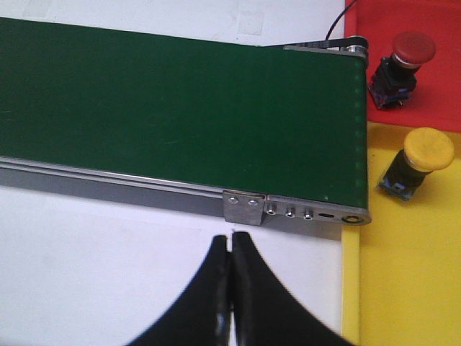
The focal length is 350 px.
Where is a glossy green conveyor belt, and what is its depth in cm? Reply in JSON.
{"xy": [233, 117], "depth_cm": 30.3}
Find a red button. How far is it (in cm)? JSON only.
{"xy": [415, 48], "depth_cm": 32.5}
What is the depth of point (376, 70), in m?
0.378
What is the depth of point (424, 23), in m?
0.447
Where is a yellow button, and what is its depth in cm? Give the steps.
Position in the image: (429, 149)
Edges: (429, 127), (429, 171)
Size in pixels = 171 − 127 = 44 px
Physical size ≈ 3.7 cm
Distance from the camera = focal length × physical size ÷ size in pixels = 350 × 3.7 ÷ 44 = 29.4 cm
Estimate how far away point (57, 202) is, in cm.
34.8
